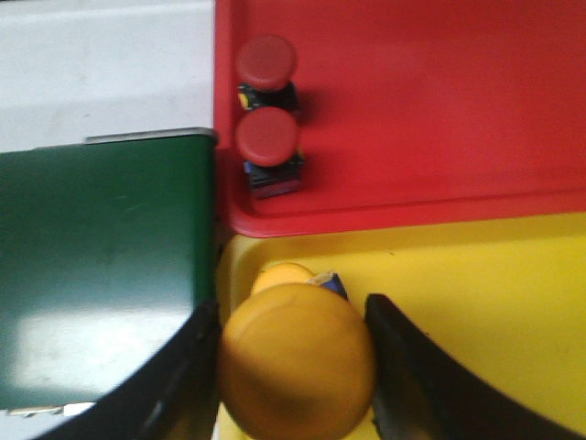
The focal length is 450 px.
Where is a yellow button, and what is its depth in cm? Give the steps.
Pixel: (295, 371)
Edges: (218, 361), (374, 361)
Apparent span = 374 - 218 = 156 px
Real span ≈ 3.4 cm
Depth = focal length × real span / apparent span = 450 × 3.4 / 156 = 9.8 cm
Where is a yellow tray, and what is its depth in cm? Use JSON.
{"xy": [476, 285], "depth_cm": 31.3}
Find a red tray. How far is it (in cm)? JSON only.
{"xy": [439, 102], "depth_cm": 35.3}
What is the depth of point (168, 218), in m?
0.267
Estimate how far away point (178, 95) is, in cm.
36.8
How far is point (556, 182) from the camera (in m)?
0.329
